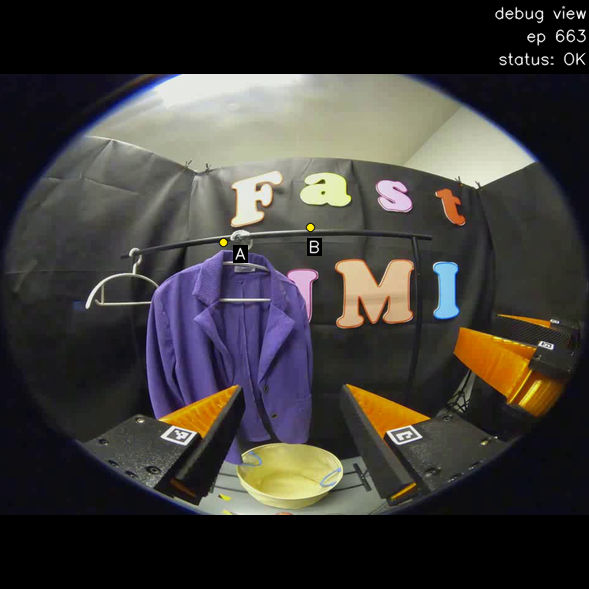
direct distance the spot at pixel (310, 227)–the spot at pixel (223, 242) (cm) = 39
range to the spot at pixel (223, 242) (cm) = 81
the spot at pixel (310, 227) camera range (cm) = 75
